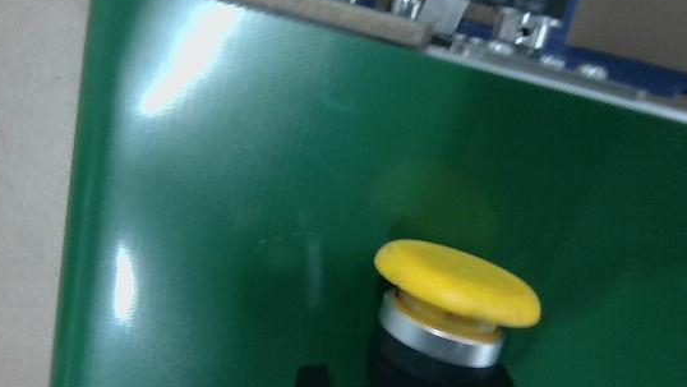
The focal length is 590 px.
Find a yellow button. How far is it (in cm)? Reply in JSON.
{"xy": [456, 281], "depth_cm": 13.6}
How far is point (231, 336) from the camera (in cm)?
15.9
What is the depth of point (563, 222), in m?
0.151
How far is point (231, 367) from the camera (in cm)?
16.2
